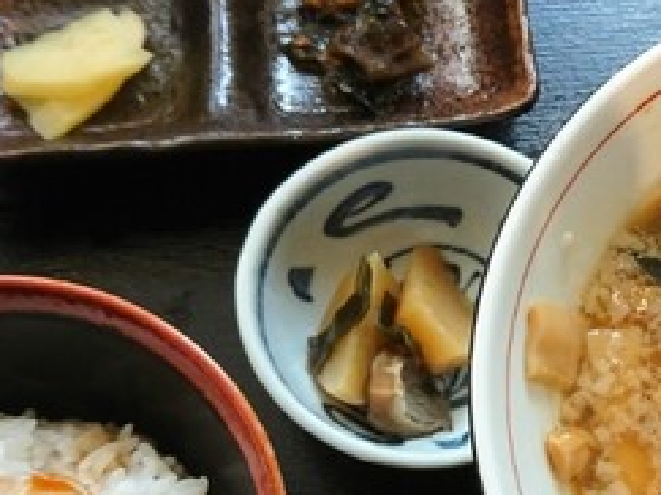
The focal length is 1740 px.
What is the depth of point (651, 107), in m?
0.413
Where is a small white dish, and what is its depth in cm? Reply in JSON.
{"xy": [354, 227], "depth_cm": 47.5}
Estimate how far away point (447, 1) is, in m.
0.518
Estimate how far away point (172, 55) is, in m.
0.514
